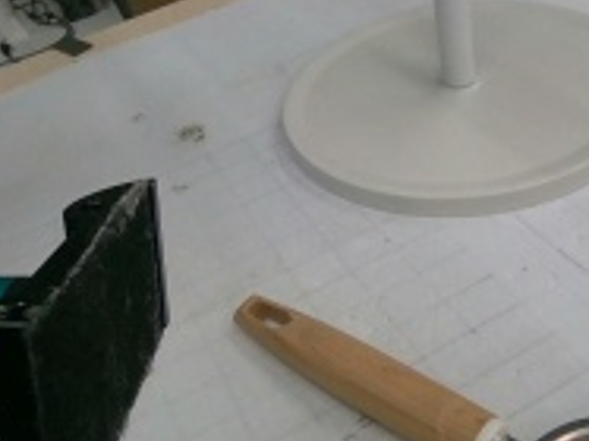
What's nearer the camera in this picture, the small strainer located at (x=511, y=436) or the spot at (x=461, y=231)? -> The small strainer located at (x=511, y=436)
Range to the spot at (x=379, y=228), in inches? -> 12.8in
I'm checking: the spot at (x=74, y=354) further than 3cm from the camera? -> Yes
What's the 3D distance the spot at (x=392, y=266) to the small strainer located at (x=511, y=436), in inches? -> 4.0in
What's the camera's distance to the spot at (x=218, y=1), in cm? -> 62.5cm
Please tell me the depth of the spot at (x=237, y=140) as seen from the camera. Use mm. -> 414mm
